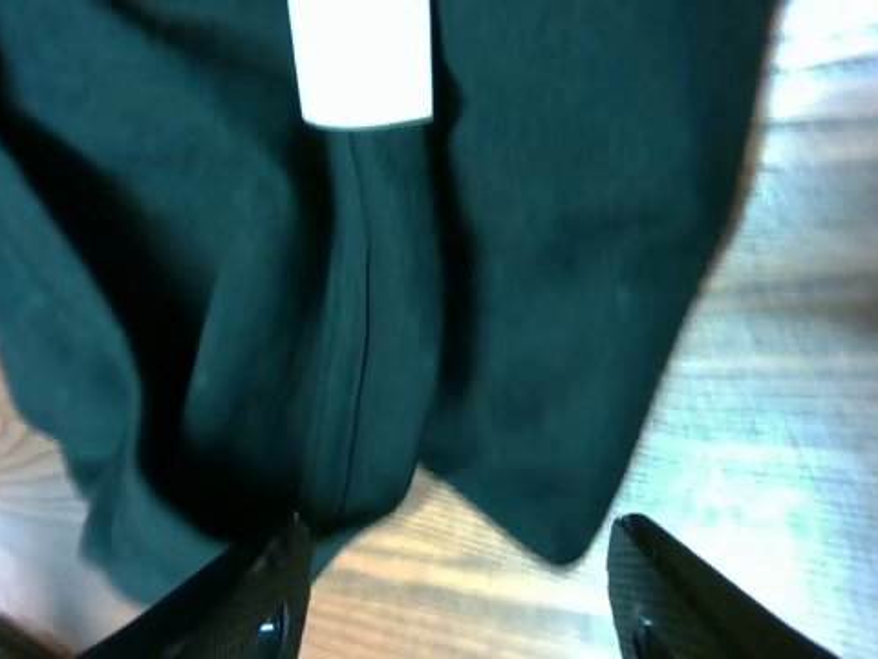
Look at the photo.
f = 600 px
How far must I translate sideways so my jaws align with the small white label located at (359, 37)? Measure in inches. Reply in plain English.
The arm's lateral step to align the jaws with the small white label located at (359, 37) is 0.7 in to the left.
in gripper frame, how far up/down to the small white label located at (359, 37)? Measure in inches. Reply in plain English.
The up/down offset of the small white label located at (359, 37) from the tool axis, in the end effector's frame, is 2.9 in up.
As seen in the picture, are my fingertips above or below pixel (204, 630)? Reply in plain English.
The fingertips appear above pixel (204, 630) in the picture.
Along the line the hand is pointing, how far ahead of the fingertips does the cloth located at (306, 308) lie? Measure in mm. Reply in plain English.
The cloth located at (306, 308) lies ahead of the gripper tips, along the gripper axis, by 42 mm.
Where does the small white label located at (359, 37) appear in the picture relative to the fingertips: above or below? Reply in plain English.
In the picture, the small white label located at (359, 37) is above the fingertips.
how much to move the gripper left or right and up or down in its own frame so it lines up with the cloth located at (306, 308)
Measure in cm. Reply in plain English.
The alignment correction needed for the cloth located at (306, 308) in gripper coordinates is 3.2 cm to the left and 2.3 cm up.
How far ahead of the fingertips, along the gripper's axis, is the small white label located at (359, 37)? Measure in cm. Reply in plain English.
Only counting the approach direction, the small white label located at (359, 37) is forward of the fingertip plane by 4.6 cm.
